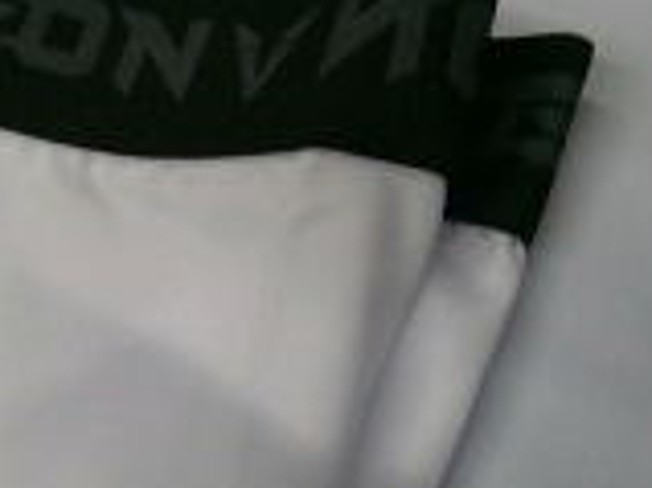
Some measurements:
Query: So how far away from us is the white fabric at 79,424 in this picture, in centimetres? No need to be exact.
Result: about 15 centimetres
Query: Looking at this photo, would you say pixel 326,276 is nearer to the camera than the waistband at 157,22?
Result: yes
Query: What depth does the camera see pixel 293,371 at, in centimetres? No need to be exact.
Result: about 14 centimetres
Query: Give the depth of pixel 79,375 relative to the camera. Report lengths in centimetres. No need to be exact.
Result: about 15 centimetres
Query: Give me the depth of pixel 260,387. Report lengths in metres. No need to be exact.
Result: about 0.14 metres
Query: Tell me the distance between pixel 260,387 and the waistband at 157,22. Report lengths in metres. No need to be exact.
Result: about 0.07 metres
